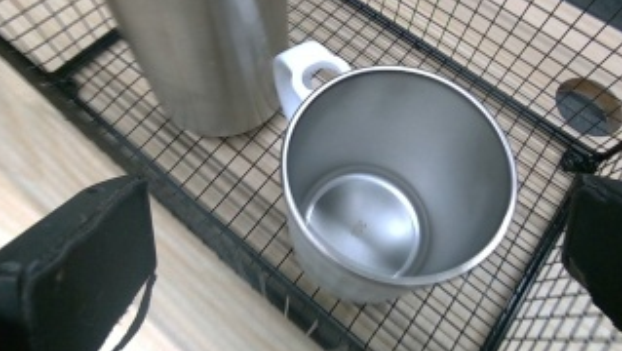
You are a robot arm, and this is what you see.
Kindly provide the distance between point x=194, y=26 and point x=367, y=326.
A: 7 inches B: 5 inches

A

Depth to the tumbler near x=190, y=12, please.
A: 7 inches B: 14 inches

A

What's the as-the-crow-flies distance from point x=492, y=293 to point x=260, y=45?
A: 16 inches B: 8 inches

B

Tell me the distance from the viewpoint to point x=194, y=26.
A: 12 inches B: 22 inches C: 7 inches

C

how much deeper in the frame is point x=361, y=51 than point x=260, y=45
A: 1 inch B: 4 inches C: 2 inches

B

